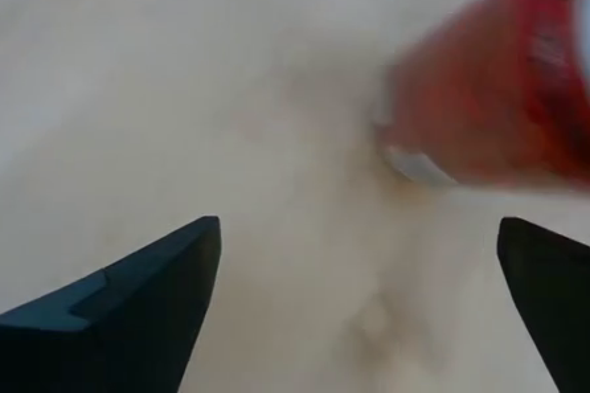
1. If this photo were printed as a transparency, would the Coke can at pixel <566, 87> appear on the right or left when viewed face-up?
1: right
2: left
1
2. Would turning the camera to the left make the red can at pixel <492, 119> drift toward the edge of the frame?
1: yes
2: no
1
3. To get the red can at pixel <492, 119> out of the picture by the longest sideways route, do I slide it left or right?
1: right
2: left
2
